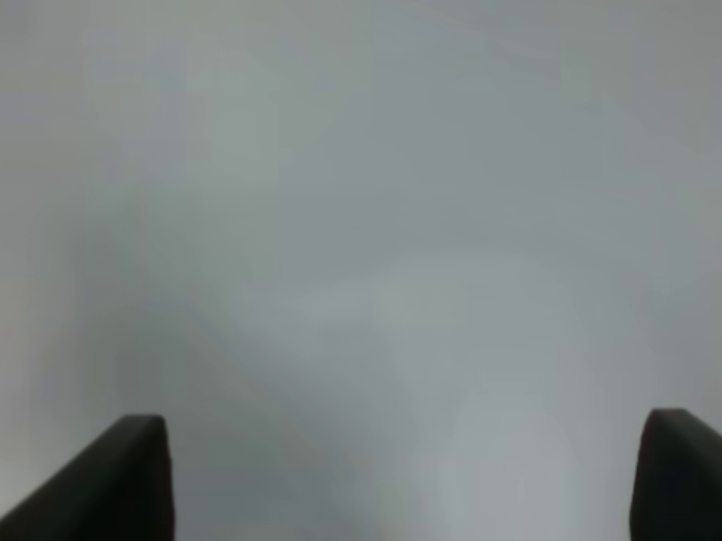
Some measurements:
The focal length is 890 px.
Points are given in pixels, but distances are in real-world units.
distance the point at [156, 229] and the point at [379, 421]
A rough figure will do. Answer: That's roughly 3 inches.
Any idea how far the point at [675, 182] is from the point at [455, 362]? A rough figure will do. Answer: I get 3 inches.
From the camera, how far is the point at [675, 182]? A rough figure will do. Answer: Close to 10 inches.
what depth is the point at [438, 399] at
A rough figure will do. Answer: About 11 inches.
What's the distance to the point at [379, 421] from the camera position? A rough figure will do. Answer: It's roughly 11 inches from the lens.
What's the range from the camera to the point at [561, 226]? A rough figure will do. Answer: Close to 10 inches.
